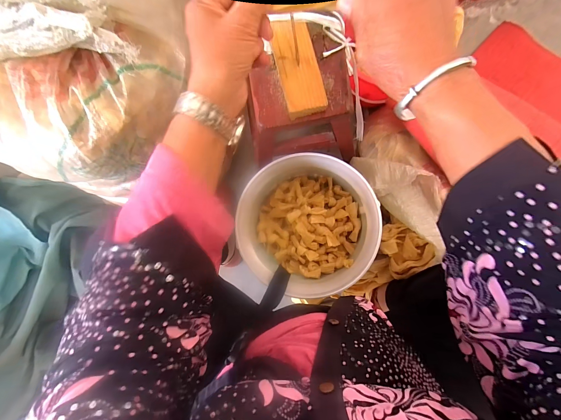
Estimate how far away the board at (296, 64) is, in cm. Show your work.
Opposite edges: (284, 20), (310, 114)
Real span ≈ 11.3 cm
Span in the image = √((310 − 284)² + (114 − 20)²) = 98 px
Focal length ≈ 260 px
Depth = focal length × real span ÷ span in the image = 260 × 11.3 ÷ 98 = 30.0 cm
